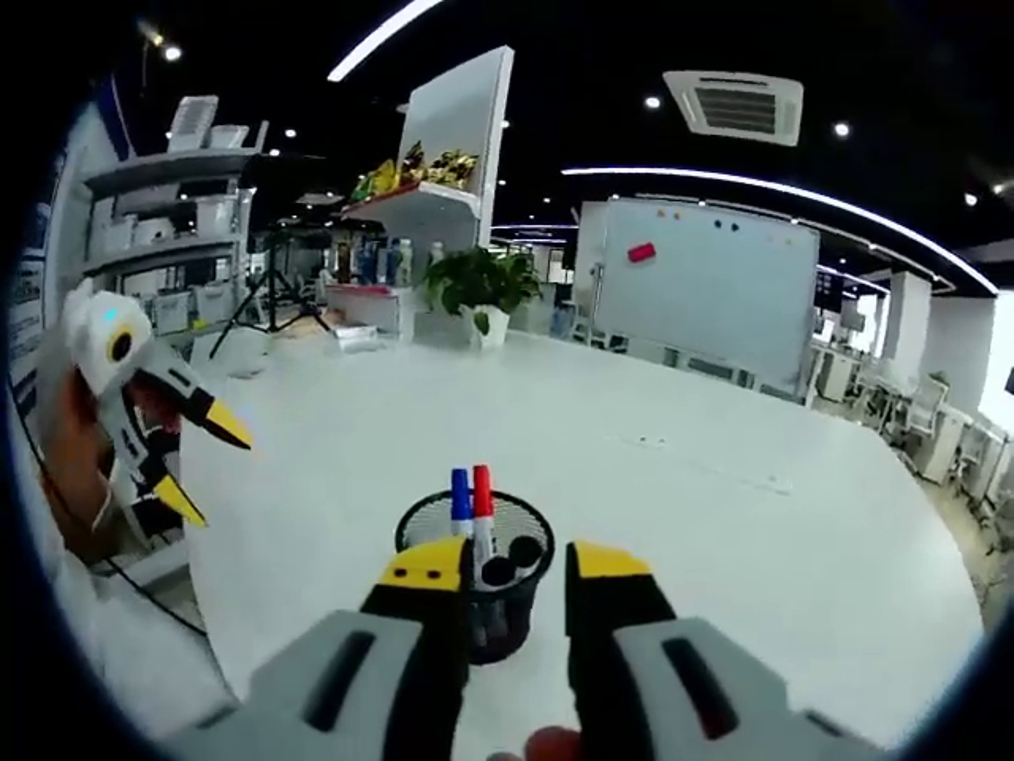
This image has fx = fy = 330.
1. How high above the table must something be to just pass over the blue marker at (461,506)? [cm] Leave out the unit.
11.3
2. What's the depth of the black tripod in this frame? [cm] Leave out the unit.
84.7
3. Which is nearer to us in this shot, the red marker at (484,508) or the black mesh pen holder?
black mesh pen holder
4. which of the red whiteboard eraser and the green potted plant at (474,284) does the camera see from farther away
red whiteboard eraser
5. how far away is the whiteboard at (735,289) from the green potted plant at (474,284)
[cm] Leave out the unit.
93.5
